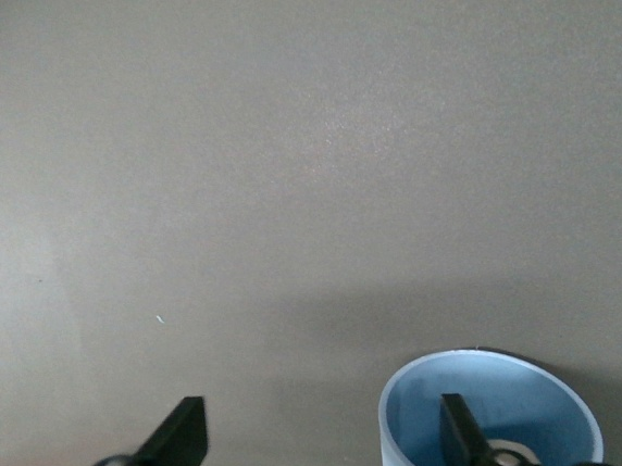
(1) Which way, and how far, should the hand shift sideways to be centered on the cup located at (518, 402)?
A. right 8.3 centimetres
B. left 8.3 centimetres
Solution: A
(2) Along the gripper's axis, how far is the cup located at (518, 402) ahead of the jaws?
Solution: 1.8 centimetres
